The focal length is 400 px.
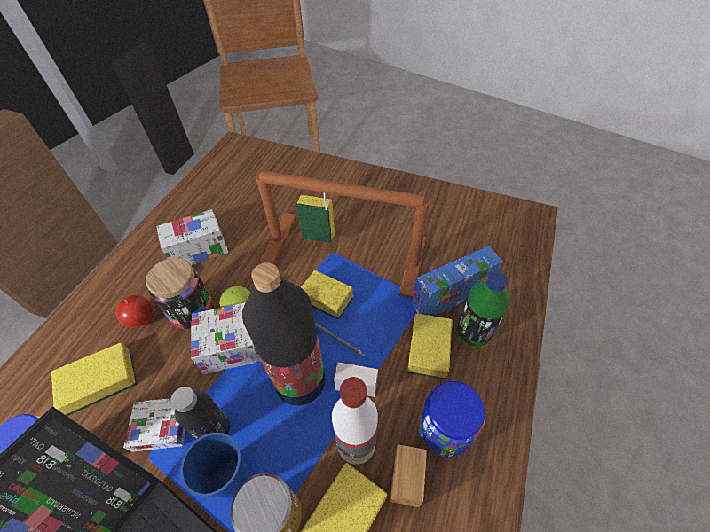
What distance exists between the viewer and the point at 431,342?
0.701 m

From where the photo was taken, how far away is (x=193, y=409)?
547mm

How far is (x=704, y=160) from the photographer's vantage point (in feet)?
7.182

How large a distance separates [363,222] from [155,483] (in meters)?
0.622

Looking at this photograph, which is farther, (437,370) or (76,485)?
(437,370)

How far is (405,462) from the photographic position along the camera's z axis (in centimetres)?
56.5

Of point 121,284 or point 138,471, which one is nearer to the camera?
point 138,471

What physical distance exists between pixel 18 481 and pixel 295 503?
0.330 meters

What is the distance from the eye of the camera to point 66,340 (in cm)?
75.5

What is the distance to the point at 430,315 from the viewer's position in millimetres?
762

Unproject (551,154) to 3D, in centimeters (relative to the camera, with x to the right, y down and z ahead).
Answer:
(109.3, -61.9, 224.6)

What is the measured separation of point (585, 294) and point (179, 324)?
1585 mm

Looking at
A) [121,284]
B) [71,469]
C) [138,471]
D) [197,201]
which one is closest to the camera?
[71,469]

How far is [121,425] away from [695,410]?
1728 millimetres

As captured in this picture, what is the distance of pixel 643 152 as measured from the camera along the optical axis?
2.245 metres

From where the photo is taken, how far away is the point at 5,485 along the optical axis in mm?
469

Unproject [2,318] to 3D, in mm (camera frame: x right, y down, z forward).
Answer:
(-1451, 217, 1662)

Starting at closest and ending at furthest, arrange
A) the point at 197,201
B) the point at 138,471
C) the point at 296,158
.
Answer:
the point at 138,471 → the point at 197,201 → the point at 296,158

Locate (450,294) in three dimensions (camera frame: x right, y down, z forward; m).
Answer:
(0.174, 0.053, 0.735)

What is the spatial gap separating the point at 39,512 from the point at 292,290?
412 millimetres

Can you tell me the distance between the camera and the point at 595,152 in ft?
7.376

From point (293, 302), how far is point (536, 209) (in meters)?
0.698
